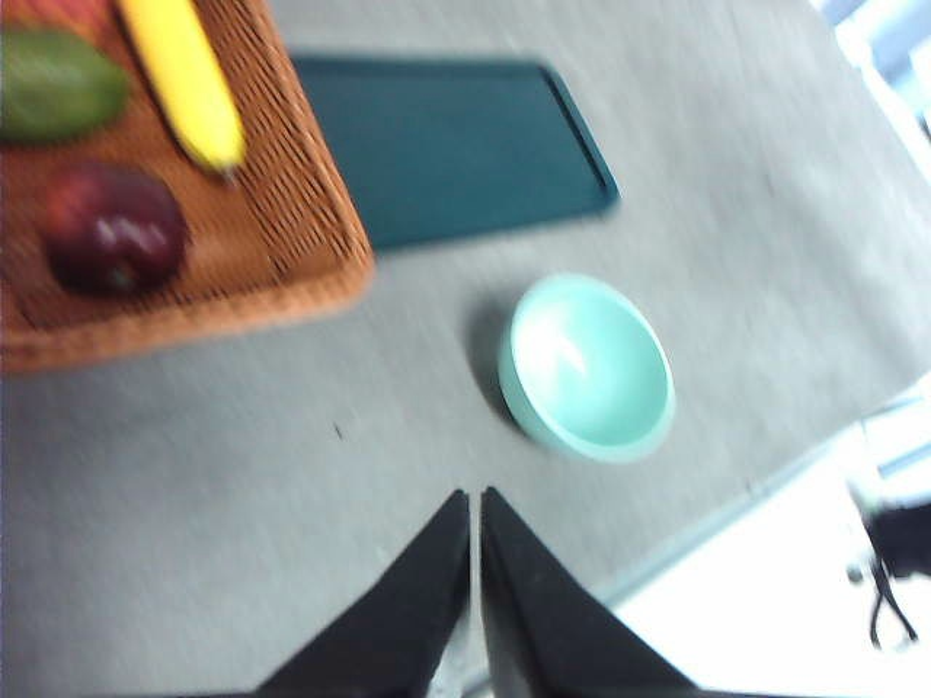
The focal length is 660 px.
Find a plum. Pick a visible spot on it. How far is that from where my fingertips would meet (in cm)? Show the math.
Where the fingertips would meet: pixel (482, 508), depth ~ 12.3 cm
Plum: pixel (112, 230), depth ~ 30.1 cm
Ahead = object depth - fingertip depth = 30.1 - 12.3 = 17.8 cm
Right of the fingertips ~ -16.6 cm
Down from the fingertips ~ -8.4 cm
Total distance = sqrt(ahead**2 + right**2 + down**2) = sqrt(17.8**2 + (-16.6)**2 + (-8.4)**2) = 25.7 cm
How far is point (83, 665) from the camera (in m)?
0.29
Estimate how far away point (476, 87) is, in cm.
54.5
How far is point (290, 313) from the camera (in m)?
0.33
